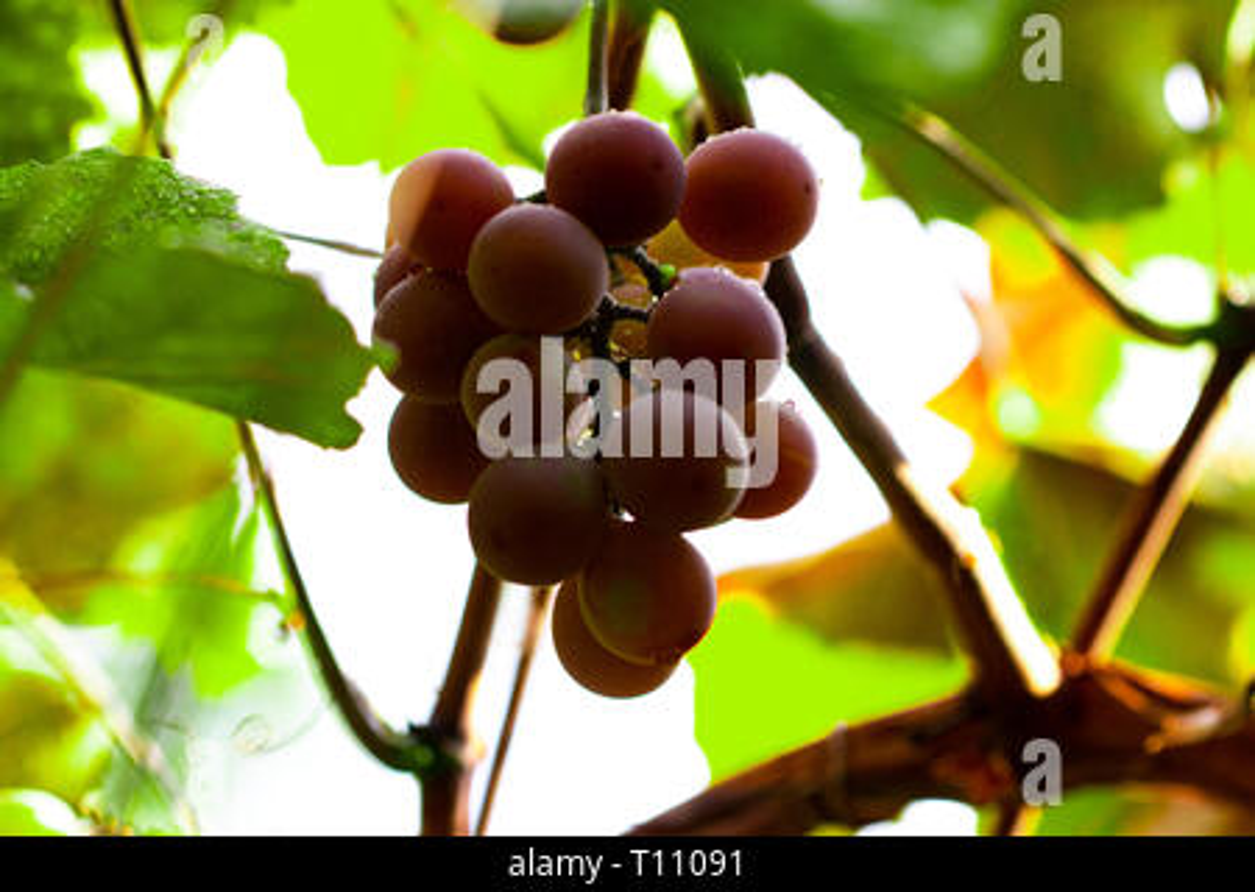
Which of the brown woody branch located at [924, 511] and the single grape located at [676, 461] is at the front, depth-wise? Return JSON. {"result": "single grape"}
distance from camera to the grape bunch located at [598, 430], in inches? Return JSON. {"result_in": 12.2}
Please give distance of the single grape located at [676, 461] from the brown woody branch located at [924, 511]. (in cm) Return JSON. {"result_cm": 7.7}
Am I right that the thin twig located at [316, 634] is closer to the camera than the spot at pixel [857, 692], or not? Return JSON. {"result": true}
